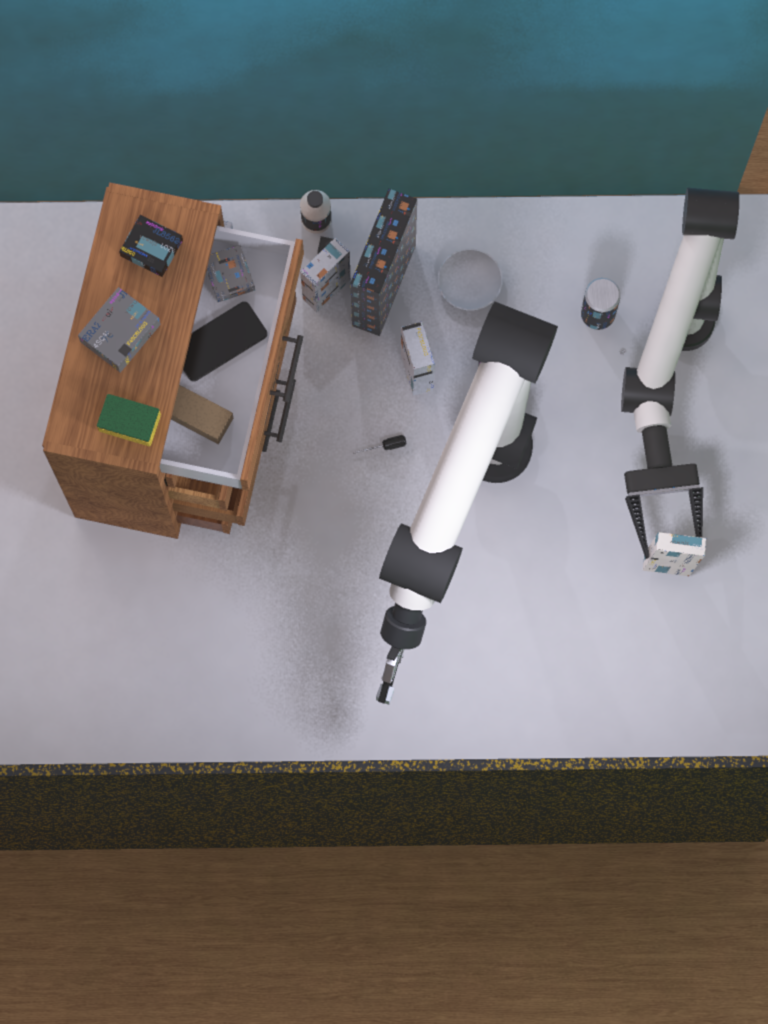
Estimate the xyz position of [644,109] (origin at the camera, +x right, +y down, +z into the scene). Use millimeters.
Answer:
(543, -838, 5797)

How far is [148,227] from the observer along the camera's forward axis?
474.5 cm

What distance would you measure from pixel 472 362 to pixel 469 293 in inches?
5.30

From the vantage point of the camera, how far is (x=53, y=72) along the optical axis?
5565 millimetres

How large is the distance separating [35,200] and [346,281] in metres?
1.292

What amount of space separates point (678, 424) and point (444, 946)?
1.366 metres

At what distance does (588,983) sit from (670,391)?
1481 mm

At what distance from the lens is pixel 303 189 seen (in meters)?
6.247

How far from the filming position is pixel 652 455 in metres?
5.059

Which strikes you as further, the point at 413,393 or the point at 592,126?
the point at 592,126

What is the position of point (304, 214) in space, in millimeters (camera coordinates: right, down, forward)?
(-149, -557, 5215)

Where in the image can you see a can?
[600, 303]

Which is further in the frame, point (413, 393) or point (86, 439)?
point (413, 393)

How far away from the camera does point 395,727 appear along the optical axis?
16.655ft

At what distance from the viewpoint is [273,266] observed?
4855 mm

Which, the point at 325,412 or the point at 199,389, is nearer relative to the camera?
the point at 199,389

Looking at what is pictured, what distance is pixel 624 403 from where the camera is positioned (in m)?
5.076

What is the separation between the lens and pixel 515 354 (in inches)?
178.54
